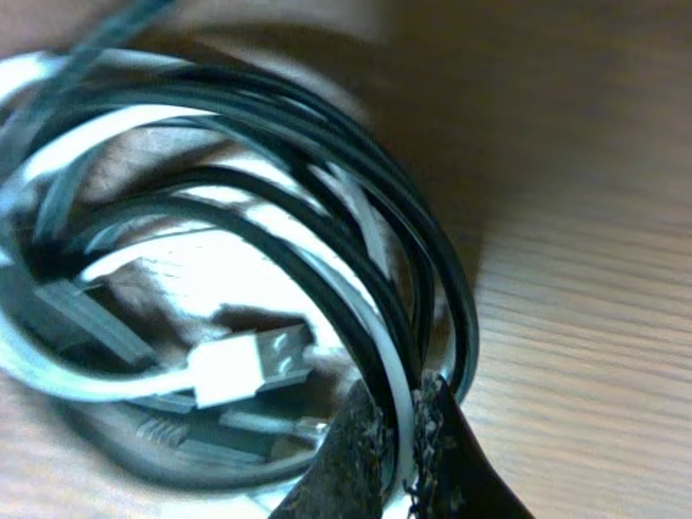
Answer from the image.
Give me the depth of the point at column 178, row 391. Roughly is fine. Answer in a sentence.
From where the picture was taken, the point at column 178, row 391 is about 0.12m away.

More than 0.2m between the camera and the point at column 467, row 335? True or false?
false

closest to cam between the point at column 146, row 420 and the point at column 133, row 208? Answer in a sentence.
Weighing the point at column 146, row 420 against the point at column 133, row 208 for camera distance, the nearer is the point at column 133, row 208.

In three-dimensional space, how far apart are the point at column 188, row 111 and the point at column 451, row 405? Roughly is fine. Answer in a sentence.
From the point at column 188, row 111 to the point at column 451, row 405 it is 0.07m.

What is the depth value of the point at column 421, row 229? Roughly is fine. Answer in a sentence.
Measured from the camera, the point at column 421, row 229 is 0.09m away.

